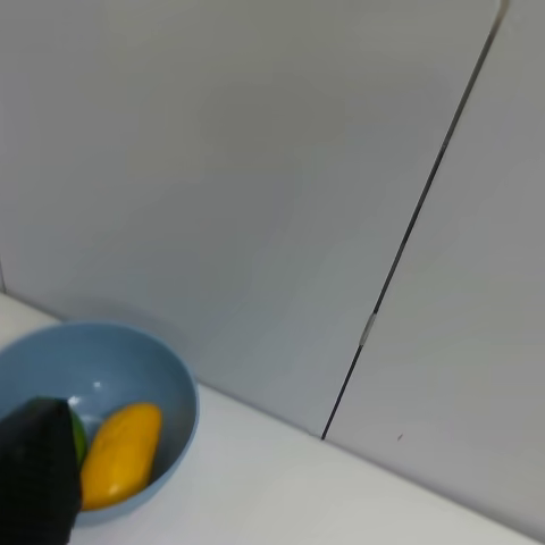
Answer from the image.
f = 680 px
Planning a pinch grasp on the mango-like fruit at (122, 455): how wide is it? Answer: 5.6 centimeters
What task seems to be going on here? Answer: Picking or placing items in a bowl
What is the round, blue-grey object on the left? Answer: It is a bowl with a couple of colorful items in it.
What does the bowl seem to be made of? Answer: Probably plastic
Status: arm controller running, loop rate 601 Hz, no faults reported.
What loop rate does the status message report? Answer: 601 Hz
